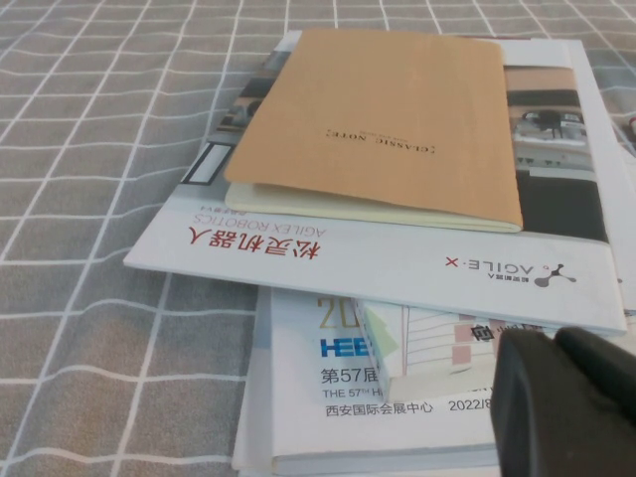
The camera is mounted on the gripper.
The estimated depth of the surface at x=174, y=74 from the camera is 49.9 cm.
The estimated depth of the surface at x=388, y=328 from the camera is 24.7 cm.
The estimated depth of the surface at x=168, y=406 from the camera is 25.5 cm.
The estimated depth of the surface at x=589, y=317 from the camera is 24.0 cm.
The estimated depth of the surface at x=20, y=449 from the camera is 24.2 cm.
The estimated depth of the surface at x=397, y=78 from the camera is 37.5 cm.
